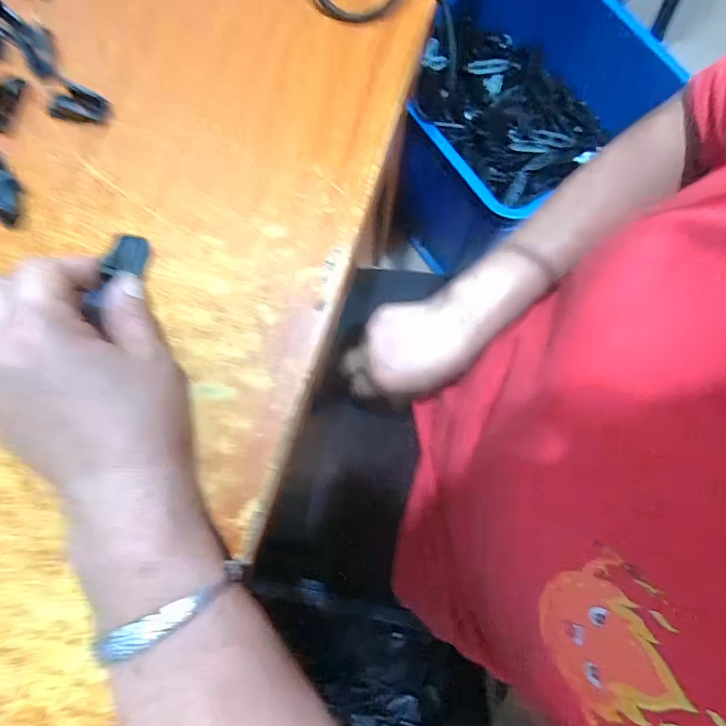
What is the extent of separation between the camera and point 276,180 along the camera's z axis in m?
0.262

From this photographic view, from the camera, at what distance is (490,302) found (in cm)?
31.6

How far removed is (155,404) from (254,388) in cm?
5.6

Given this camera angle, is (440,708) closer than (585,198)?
No

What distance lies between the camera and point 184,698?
0.160m

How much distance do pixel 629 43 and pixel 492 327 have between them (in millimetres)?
973

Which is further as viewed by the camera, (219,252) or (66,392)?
(219,252)

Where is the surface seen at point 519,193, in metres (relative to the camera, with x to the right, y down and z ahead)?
(0.298, -0.322, 0.781)

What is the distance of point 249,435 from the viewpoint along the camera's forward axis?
0.752 feet

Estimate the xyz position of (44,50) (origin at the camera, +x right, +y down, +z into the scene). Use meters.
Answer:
(-0.223, -0.219, 0.288)

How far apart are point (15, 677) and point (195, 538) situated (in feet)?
0.425

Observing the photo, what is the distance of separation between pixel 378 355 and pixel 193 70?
0.239 meters

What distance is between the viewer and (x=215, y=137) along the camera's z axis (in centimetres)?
27.0

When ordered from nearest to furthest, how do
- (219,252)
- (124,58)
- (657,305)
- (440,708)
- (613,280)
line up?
(657,305), (613,280), (219,252), (124,58), (440,708)

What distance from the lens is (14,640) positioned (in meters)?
0.207

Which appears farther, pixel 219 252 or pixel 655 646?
pixel 219 252

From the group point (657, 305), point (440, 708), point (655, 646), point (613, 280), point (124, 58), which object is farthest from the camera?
point (440, 708)

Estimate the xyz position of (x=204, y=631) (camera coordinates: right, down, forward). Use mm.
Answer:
(-65, 109, 167)

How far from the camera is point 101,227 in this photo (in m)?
0.259

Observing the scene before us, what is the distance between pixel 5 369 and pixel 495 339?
294 millimetres

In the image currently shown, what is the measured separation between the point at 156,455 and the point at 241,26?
0.965 ft

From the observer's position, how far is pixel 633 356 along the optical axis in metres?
0.191

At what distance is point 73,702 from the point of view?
0.661 feet
